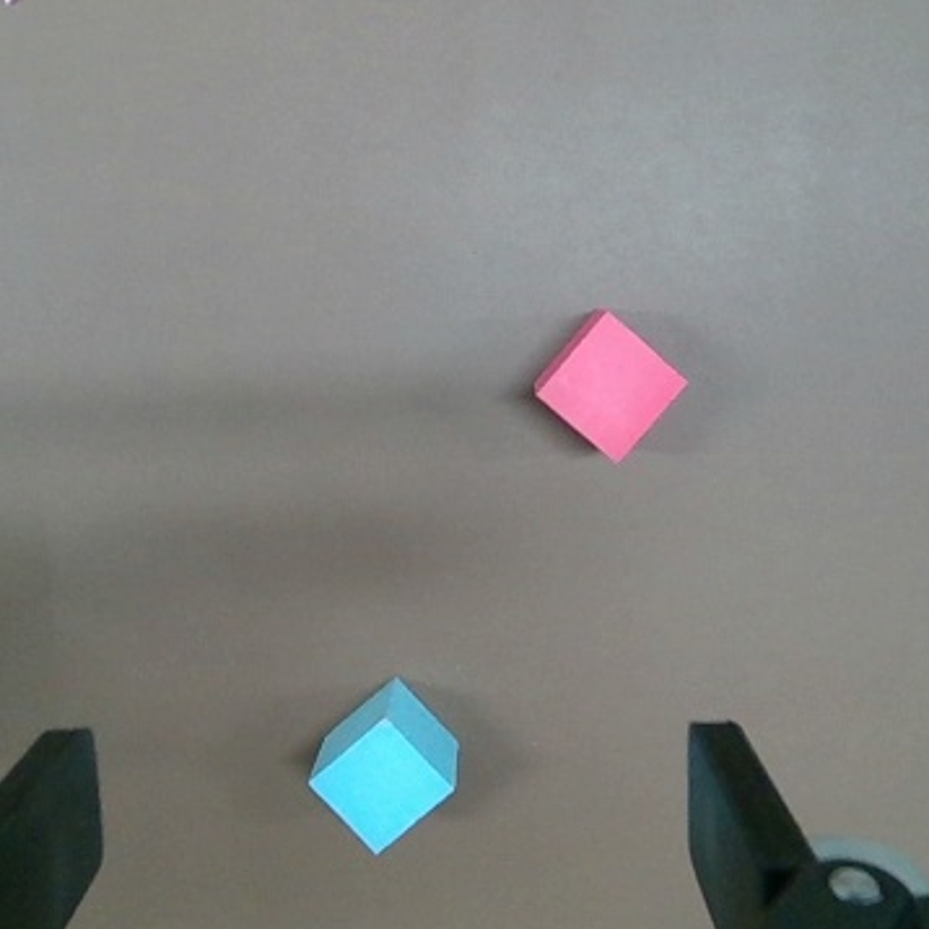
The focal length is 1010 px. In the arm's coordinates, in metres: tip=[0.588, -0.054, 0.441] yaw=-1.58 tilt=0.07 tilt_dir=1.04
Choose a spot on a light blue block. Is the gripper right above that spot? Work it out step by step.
Light blue block: at (385, 769)
Going straight down, the gripper lands at: (479, 410)
Error right in the image ≈ -0.053 m
Error up in the image ≈ -0.197 m
Image right, in the arm's axes = (cos(yaw), sin(yaw)) = (cos(-1.58), sin(-1.58)) = (-0.009, -1.000)
Image up, in the arm's axes = (-sin(yaw), cos(yaw)) = (1.000, -0.009)
Move = error right × image right + error up × image up = -0.053 × (-0.009, -1.000) + (-0.197) × (1.000, -0.009) = (-0.197, 0.055) m
Target = tip + move = (0.588, -0.054) + (-0.197, 0.055) = (0.391, 0.001) m
Distance to move = √((-0.197)² + 0.055²) = 0.205 m
Lined up (within 0.02 m)? 0.205 ≥ 0.02, so no
